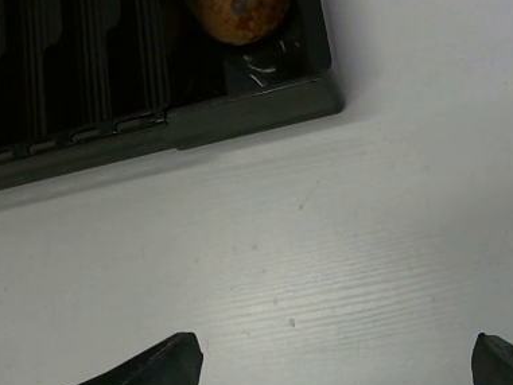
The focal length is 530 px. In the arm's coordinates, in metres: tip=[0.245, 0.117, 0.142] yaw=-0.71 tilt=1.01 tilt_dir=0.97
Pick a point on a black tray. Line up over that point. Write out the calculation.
Black tray: at (58, 61)
Where the gripper would land: (384, 347)
Error right in the image ~ -0.202 m
Error up in the image ~ 0.183 m
Image right, in the arm's axes = (cos(yaw), sin(yaw)) = (cos(-0.71), sin(-0.71)) = (0.758, -0.652)
Image up, in the arm's axes = (-sin(yaw), cos(yaw)) = (0.652, 0.758)
Move = error right * image right + error up * image up = -0.202 * (0.758, -0.652) + 0.183 * (0.652, 0.758) = (-0.034, 0.270) m
Goal = tip + move = (0.245, 0.117) + (-0.034, 0.270) = (0.211, 0.387) m
Length of the move = sqrt((-0.034)**2 + 0.270**2) = 0.272 m
Lined up already (within 0.02 m)? 0.272 >= 0.02, so no
